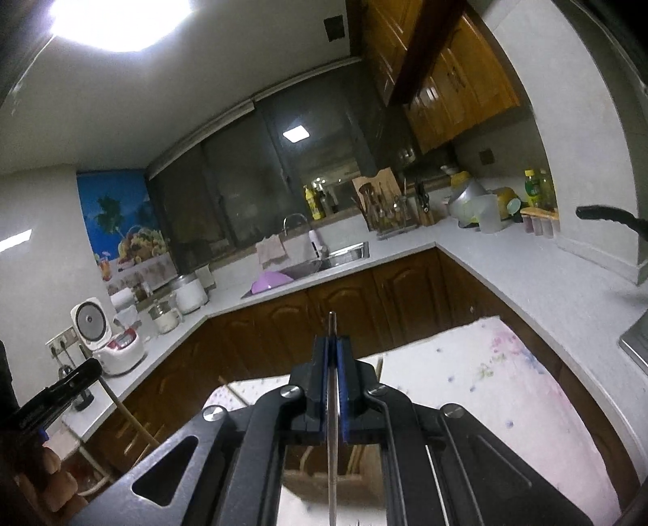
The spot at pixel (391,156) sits 166 centimeters from the camera.
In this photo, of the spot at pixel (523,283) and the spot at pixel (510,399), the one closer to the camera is the spot at pixel (510,399).
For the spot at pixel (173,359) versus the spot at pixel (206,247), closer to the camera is the spot at pixel (173,359).
